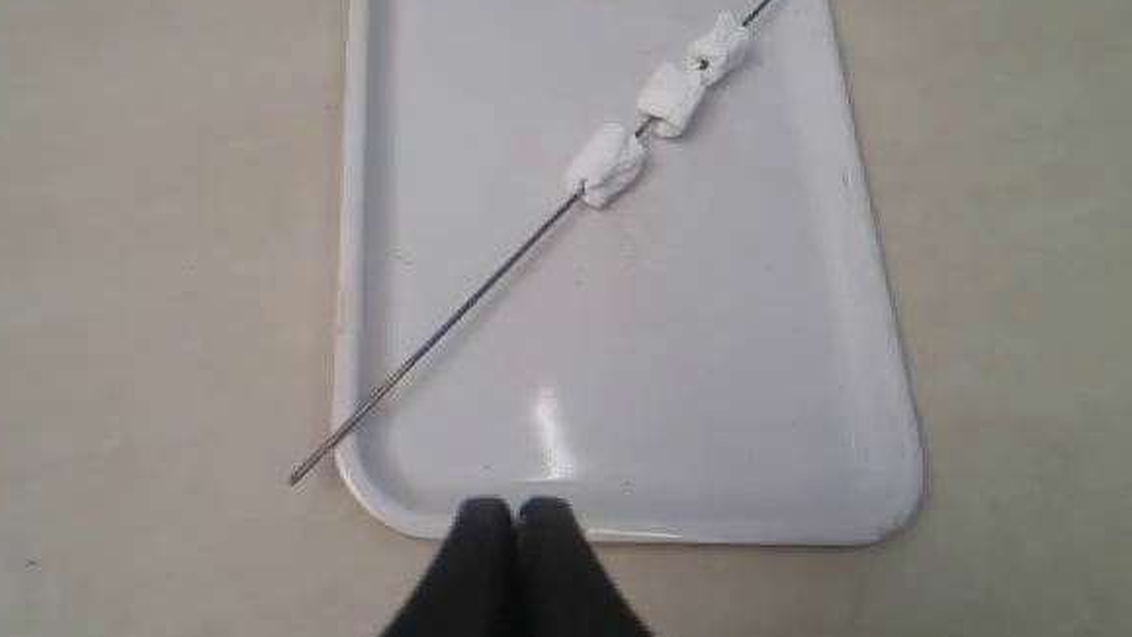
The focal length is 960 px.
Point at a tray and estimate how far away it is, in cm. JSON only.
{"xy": [706, 393], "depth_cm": 32.9}
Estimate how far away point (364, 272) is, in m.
0.309
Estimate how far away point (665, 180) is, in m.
0.360
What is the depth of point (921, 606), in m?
0.317
